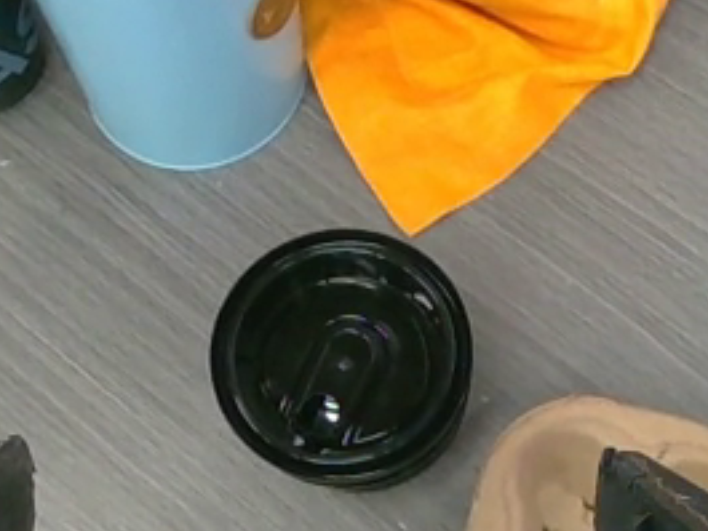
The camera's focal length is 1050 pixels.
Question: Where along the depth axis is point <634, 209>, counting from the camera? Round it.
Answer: Around 47 cm.

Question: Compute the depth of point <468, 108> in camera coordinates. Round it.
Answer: Roughly 47 cm from the viewpoint.

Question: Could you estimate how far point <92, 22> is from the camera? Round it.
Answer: Estimated at 39 cm.

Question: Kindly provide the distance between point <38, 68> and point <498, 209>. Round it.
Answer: Around 22 cm, point to point.

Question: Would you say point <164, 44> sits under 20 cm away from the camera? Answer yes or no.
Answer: No.

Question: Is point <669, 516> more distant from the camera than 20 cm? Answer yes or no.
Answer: No.

